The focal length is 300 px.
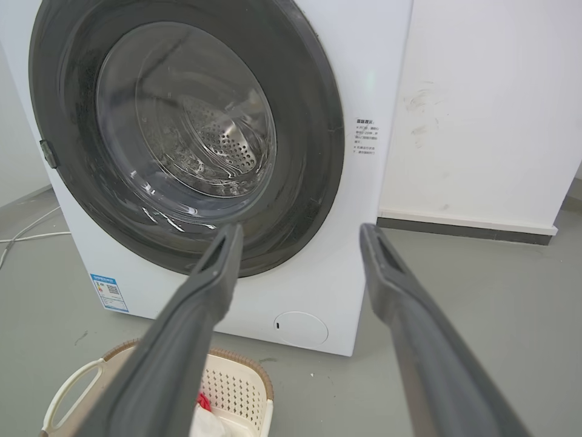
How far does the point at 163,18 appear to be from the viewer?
1.232 ft

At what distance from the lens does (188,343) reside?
0.071 metres

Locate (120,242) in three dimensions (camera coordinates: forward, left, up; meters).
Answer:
(0.561, 0.320, -0.044)

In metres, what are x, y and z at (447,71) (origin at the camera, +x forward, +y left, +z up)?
(0.845, -0.452, 0.424)

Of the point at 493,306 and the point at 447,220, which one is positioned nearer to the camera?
the point at 493,306

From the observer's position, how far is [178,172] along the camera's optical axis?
1.851 ft

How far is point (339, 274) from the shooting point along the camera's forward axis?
53.1cm

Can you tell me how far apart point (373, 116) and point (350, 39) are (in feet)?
0.314

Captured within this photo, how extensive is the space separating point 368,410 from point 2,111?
152.7 centimetres

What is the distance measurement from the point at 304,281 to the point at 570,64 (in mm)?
937

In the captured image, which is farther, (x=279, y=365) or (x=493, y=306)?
(x=493, y=306)

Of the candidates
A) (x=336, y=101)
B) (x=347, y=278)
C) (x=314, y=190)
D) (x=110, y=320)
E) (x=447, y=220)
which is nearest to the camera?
(x=336, y=101)

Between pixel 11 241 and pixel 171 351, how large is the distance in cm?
139.9

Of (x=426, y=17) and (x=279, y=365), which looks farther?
(x=426, y=17)

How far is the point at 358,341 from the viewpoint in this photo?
2.335 ft

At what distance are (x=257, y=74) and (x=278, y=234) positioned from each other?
0.752 feet

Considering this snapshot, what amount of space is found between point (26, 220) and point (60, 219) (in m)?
0.138

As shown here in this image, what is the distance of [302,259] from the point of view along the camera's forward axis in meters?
0.530

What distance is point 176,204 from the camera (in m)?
0.564

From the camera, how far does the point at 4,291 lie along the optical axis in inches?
33.71

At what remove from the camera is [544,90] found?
0.812m

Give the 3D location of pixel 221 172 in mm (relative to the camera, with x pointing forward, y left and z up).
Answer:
(546, 127, 84)

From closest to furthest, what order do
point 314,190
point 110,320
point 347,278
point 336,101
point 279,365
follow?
1. point 336,101
2. point 314,190
3. point 347,278
4. point 279,365
5. point 110,320
